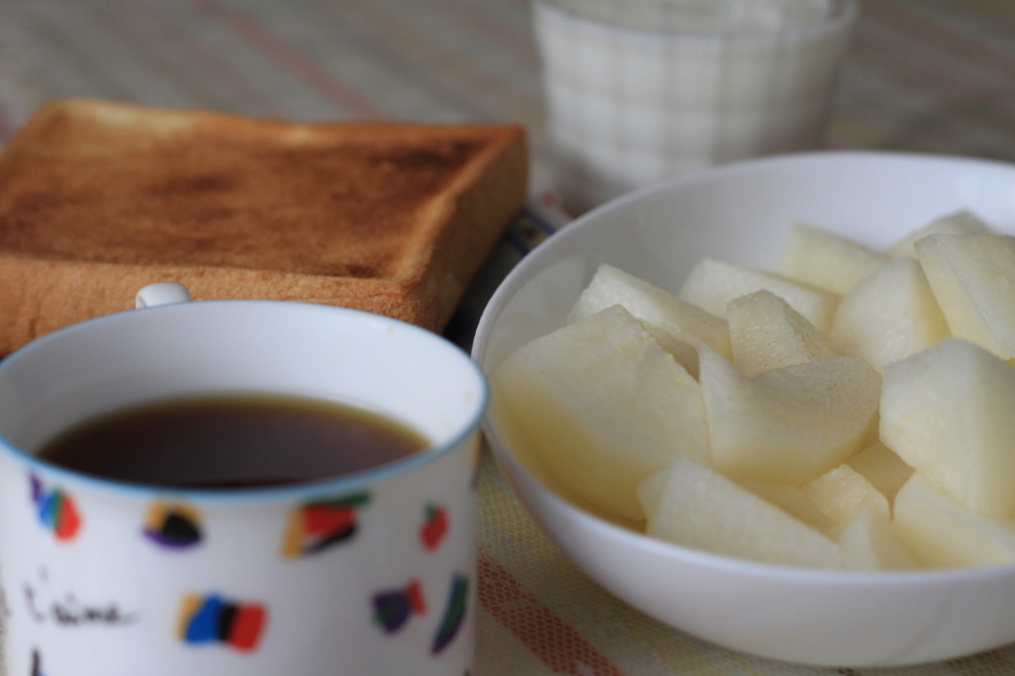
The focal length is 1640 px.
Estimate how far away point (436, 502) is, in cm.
25.3
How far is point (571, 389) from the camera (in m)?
0.305
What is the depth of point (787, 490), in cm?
30.2
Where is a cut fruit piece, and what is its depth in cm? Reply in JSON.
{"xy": [603, 407], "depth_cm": 30.3}
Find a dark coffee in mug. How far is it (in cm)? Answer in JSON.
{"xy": [233, 442], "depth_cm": 27.7}
